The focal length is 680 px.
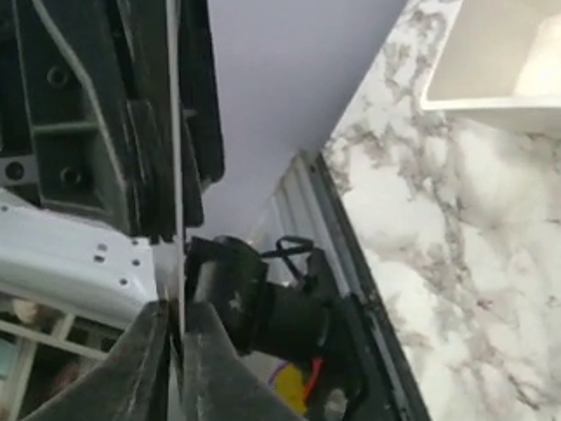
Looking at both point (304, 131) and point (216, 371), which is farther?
point (304, 131)

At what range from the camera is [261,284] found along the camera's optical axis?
1.884ft

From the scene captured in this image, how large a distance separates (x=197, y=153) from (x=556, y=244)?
0.263 m

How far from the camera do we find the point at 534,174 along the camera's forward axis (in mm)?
444

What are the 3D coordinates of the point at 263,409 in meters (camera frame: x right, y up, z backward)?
(-0.002, -0.025, -0.085)

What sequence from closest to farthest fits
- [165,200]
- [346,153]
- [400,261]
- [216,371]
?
[216,371], [165,200], [400,261], [346,153]

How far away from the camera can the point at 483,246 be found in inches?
18.29

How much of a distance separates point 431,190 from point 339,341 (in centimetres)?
14.6

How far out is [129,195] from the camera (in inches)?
5.78

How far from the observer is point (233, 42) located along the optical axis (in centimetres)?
76.7

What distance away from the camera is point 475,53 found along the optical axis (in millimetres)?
492

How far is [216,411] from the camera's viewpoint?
8.4cm

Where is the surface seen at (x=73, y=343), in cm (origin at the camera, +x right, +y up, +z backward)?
(-84.7, -54.4, -270.9)

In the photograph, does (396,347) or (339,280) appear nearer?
(396,347)

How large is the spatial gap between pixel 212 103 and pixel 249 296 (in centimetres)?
34.8

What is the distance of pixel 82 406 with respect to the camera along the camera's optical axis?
0.085m

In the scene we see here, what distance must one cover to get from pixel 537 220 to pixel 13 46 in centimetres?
32.8

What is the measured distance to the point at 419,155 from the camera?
22.99 inches

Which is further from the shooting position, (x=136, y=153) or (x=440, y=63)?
(x=440, y=63)

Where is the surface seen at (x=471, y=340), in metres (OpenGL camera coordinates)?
(0.119, -0.082, -0.440)

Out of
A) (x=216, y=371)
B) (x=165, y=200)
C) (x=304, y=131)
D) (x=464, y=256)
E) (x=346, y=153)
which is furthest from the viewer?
(x=304, y=131)

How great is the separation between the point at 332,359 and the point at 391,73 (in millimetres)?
288

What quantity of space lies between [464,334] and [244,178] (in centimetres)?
45.9
